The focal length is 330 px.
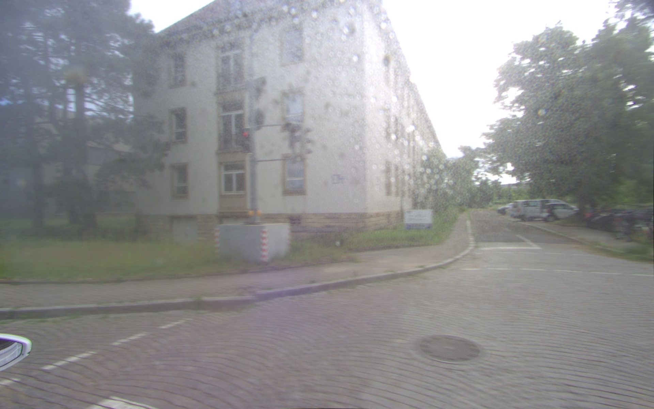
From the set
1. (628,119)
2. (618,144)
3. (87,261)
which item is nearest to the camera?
(87,261)

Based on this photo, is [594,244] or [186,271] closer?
[186,271]

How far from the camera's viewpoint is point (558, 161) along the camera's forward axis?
2215 centimetres

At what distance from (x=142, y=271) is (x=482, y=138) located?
957 inches

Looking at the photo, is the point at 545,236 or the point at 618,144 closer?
the point at 545,236

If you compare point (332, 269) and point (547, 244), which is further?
point (547, 244)

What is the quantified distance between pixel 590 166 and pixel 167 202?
88.1ft

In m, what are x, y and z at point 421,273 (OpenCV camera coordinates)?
(2.33, 1.48, 8.25)

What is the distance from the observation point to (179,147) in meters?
21.9

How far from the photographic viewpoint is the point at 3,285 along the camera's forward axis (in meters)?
6.75

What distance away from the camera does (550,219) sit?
2721 centimetres

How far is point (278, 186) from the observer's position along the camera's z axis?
62.7ft

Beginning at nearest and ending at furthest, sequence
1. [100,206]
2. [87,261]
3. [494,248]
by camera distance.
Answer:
[87,261], [494,248], [100,206]

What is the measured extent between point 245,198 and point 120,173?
21.1 feet

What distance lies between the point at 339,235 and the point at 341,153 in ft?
14.5

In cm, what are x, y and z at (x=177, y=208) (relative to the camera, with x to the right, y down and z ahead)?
(-992, -14, 2209)

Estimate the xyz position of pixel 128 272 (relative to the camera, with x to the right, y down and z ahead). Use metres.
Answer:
(-4.39, 1.31, 7.38)

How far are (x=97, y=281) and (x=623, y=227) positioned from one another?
687 inches

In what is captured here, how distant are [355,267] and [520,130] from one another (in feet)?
63.2

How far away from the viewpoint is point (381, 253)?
38.8ft

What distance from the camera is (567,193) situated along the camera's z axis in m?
21.6

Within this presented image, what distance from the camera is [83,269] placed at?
25.0 ft

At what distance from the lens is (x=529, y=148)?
21.6 meters
